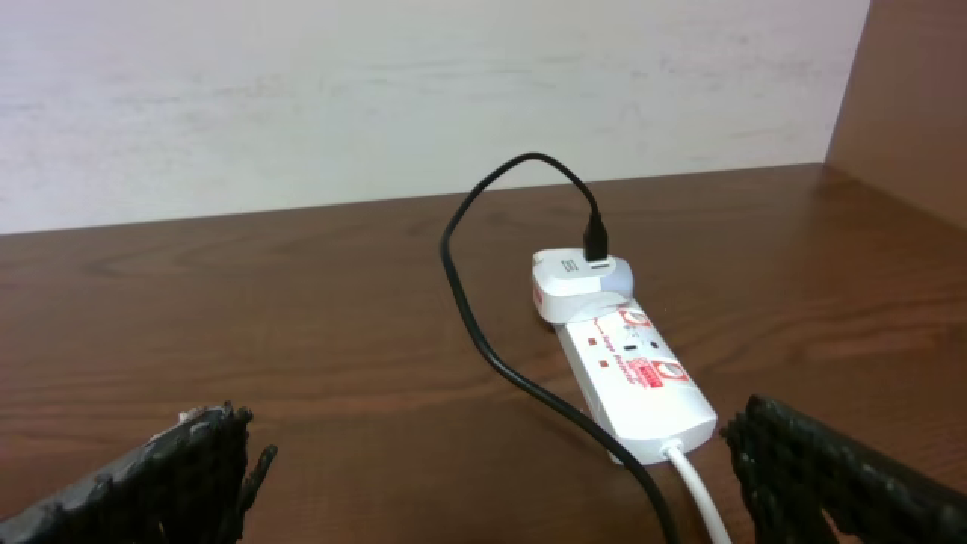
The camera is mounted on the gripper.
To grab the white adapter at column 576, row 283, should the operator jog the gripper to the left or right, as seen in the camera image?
Right
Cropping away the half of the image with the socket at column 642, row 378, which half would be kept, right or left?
Left
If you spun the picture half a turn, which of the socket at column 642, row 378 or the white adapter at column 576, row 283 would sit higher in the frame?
The socket
